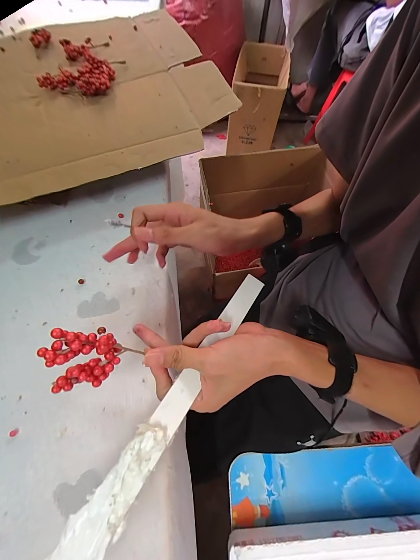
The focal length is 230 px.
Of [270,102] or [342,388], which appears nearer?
[342,388]

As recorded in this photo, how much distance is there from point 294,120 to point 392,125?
1.80 m

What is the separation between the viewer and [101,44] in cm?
46.0

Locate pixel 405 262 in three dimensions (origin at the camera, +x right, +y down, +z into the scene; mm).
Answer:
(205, -18, 237)

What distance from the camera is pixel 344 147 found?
0.935ft

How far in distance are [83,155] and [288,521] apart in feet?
2.18

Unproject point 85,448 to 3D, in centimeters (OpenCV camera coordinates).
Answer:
(-13.5, 18.3, 24.6)

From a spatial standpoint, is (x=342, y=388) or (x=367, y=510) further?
(x=367, y=510)

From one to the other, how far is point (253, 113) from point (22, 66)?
3.450 ft

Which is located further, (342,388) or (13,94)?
(13,94)

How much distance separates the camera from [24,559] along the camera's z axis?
20.6 centimetres

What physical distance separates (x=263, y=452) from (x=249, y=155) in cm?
73.1

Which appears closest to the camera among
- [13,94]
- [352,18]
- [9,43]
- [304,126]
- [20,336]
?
[20,336]

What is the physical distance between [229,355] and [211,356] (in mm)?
16

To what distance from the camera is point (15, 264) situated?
1.117 ft

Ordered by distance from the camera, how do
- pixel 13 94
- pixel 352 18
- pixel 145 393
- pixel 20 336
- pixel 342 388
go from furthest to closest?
pixel 352 18, pixel 13 94, pixel 20 336, pixel 145 393, pixel 342 388

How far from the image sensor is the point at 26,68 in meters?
0.42

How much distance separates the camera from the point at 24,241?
1.165 ft

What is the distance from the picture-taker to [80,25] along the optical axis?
494 mm

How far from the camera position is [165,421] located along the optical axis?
0.19 meters

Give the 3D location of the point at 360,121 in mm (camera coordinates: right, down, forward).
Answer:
(171, -180, 257)

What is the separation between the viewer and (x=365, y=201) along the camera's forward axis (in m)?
0.25

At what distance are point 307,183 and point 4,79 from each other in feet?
2.81
